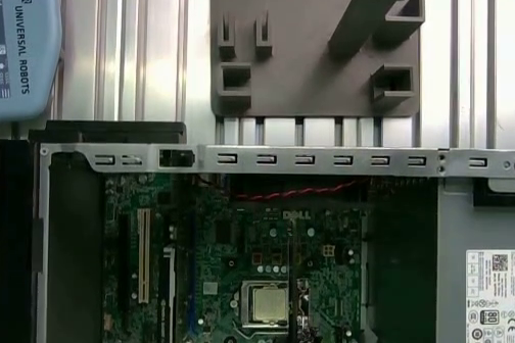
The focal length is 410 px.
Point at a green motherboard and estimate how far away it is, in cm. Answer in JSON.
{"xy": [202, 265], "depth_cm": 38.2}
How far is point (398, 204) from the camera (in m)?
0.32
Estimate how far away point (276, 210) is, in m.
0.39
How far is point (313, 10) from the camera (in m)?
0.40
